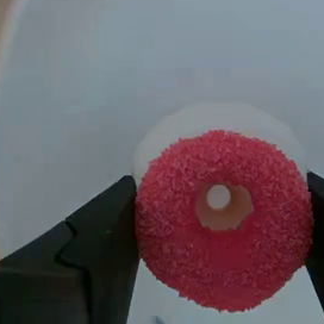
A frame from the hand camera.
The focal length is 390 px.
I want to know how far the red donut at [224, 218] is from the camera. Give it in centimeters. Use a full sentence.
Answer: Looking through the camera, the red donut at [224, 218] is about 9.4 centimeters away.
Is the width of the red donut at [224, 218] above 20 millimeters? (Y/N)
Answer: Y
